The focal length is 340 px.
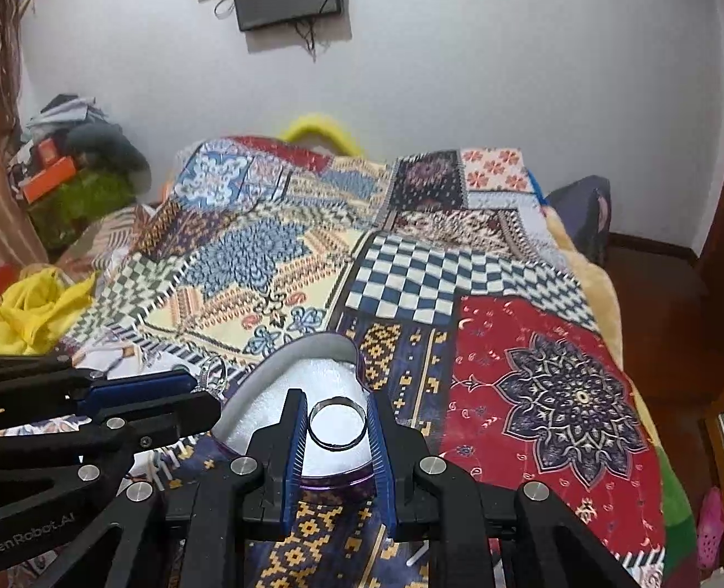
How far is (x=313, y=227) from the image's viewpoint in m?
0.354

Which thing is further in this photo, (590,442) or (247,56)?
(247,56)

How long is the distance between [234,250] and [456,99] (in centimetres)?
118.2

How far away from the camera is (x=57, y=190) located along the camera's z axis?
1.015m

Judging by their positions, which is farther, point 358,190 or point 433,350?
point 358,190

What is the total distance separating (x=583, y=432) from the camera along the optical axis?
162mm

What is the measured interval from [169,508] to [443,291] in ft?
0.863

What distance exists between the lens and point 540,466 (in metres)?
0.152

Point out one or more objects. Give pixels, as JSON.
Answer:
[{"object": "plain silver band", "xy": [336, 423]}]

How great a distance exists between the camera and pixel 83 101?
1.044 m

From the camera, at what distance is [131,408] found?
103 millimetres

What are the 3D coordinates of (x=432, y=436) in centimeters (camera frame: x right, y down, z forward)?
(4.2, 8.0, 18.0)

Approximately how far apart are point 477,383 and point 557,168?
1416mm

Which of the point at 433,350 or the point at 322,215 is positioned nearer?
the point at 433,350

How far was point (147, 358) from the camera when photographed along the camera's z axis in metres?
0.238

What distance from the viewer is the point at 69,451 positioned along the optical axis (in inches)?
2.64

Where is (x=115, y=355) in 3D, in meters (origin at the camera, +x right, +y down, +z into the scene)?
(-0.208, 0.050, 0.232)

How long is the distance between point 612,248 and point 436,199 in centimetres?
141.5
